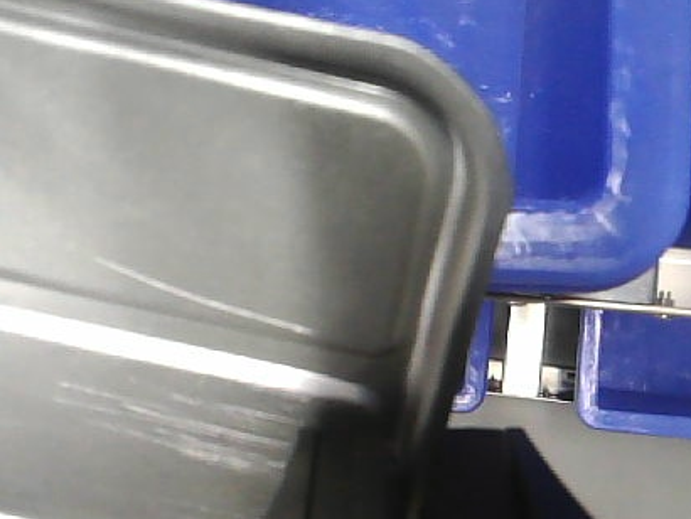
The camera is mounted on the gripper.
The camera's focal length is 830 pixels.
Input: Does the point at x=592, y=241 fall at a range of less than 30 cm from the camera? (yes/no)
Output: yes
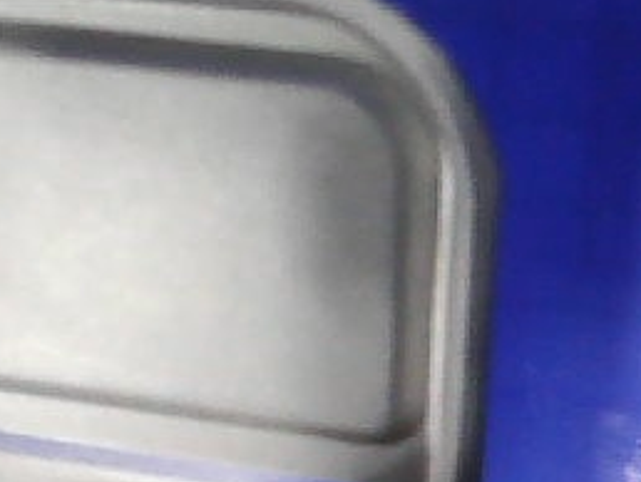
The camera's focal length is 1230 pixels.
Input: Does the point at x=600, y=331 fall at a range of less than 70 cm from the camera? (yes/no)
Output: yes
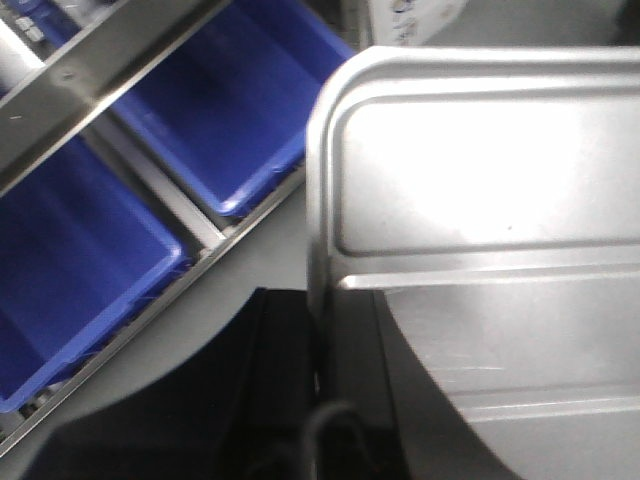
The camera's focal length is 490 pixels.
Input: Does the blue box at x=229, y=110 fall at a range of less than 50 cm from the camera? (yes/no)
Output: no
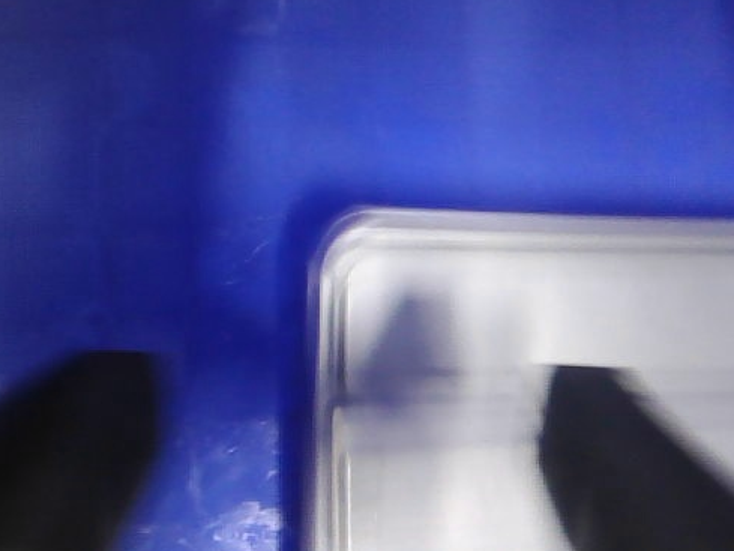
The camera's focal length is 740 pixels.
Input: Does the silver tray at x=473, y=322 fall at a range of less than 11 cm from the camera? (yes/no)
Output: no
